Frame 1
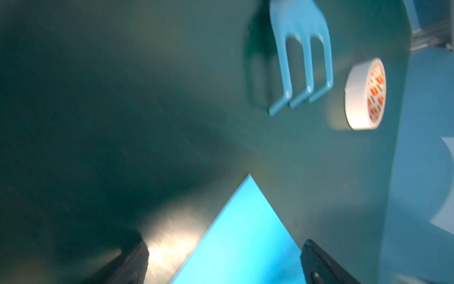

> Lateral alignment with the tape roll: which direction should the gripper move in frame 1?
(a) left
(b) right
b
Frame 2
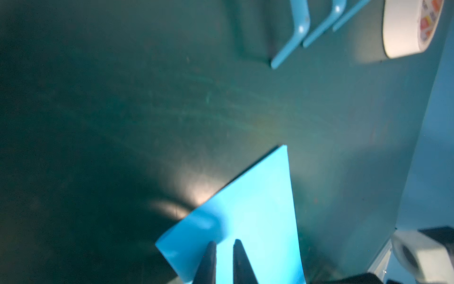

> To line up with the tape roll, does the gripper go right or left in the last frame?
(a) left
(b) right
b
